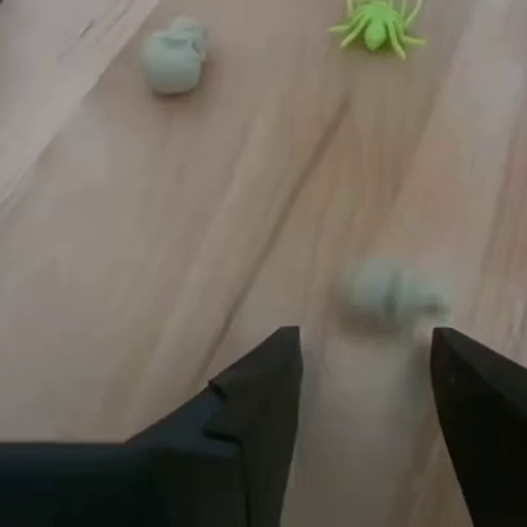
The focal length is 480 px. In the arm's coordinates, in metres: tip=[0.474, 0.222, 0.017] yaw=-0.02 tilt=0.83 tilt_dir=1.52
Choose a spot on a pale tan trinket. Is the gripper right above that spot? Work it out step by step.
Pale tan trinket: at (393, 293)
Spot straight below the gripper: (354, 358)
Offset right in the picture ≈ 0.011 m
Offset up in the picture ≈ 0.016 m
Picture right, in the arm's axes = (cos(yaw), sin(yaw)) = (cos(-0.02), sin(-0.02)) = (1.000, -0.020)
Picture up, in the arm's axes = (-sin(yaw), cos(yaw)) = (0.020, 1.000)
Move = offset right × picture right + offset up × picture up = 0.011 × (1.000, -0.020) + 0.016 × (0.020, 1.000) = (0.011, 0.016) m
Goal = tip + move = (0.474, 0.222) + (0.011, 0.016) = (0.485, 0.238) m
Distance to move = √(0.011² + 0.016²) = 0.019 m
Lined up (within 0.02 m)? 0.019 < 0.02, so yes
